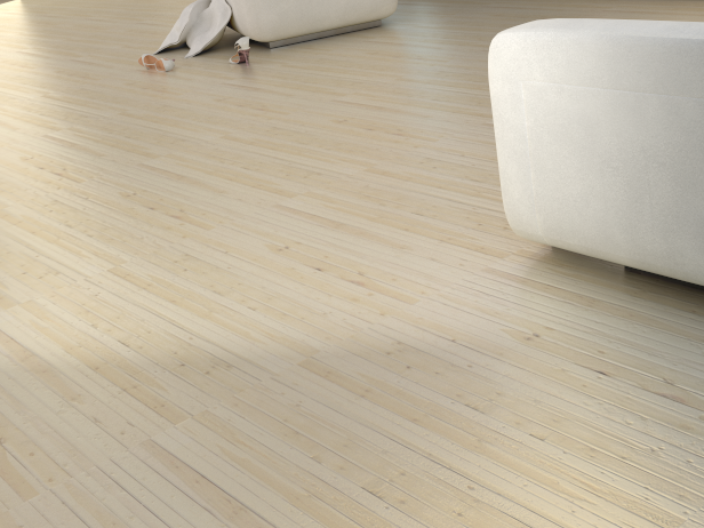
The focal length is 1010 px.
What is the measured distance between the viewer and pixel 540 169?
86.6 inches

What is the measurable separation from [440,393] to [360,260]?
28.7 inches

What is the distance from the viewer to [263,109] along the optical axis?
14.0 feet

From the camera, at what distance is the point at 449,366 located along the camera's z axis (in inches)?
78.5

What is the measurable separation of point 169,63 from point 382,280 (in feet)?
11.0

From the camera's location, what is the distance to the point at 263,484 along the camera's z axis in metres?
1.73

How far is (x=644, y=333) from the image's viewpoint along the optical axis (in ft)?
6.51

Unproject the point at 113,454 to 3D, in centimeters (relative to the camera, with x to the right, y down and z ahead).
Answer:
(-43, 35, 191)

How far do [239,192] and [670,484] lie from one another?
6.54 feet

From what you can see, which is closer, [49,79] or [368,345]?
[368,345]

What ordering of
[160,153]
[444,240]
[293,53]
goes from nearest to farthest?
[444,240] → [160,153] → [293,53]

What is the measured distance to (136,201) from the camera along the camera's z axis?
3.34m

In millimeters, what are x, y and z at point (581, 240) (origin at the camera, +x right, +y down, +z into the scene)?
(501, -51, 2189)

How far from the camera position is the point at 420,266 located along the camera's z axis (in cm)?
247

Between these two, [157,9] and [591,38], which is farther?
[157,9]

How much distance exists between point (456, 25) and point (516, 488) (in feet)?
13.7

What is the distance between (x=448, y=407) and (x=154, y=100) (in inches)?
130

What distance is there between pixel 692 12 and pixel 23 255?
3.38 metres

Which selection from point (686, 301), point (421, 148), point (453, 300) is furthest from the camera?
point (421, 148)

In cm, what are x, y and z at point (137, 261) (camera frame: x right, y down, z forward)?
(-59, -1, 283)

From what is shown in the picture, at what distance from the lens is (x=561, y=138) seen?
2.11 m

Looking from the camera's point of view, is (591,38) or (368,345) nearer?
(591,38)

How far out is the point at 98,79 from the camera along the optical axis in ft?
18.1
